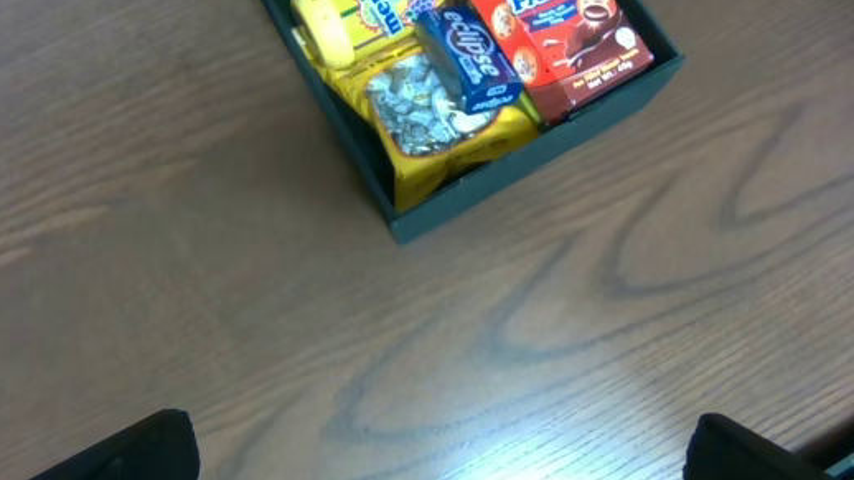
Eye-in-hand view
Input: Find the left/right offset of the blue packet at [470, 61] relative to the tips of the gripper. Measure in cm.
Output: 2.1 centimeters right
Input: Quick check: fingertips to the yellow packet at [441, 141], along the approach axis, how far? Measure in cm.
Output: Approx. 26.9 centimeters
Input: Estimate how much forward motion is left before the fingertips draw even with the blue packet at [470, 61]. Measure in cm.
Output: Approx. 27.9 centimeters
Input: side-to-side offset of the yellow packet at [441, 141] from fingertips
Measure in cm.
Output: 0.3 centimeters right
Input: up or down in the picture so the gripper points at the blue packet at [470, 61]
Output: Up
